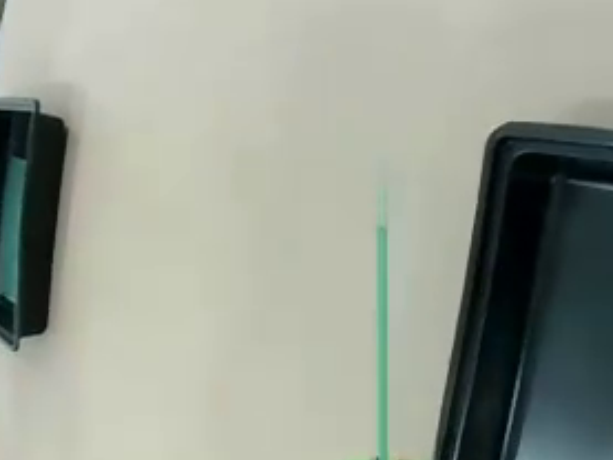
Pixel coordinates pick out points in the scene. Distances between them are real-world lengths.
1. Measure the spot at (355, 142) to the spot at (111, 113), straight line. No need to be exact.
24 cm
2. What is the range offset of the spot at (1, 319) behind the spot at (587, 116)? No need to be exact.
35 cm
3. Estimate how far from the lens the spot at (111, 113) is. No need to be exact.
54 cm
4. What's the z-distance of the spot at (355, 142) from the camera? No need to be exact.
36 cm
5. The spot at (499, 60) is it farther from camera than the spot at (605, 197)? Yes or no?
yes
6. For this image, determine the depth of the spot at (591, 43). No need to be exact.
27 cm
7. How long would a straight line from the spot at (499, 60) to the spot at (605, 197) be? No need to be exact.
7 cm
